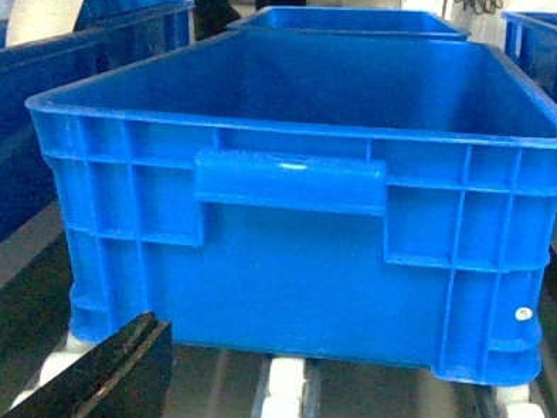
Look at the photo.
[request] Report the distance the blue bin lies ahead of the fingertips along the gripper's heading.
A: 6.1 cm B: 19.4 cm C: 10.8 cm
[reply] B
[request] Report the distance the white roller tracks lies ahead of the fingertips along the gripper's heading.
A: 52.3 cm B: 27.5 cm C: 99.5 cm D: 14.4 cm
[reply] D
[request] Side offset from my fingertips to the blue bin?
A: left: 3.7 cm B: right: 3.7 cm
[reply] A
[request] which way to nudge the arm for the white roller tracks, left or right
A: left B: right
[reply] A
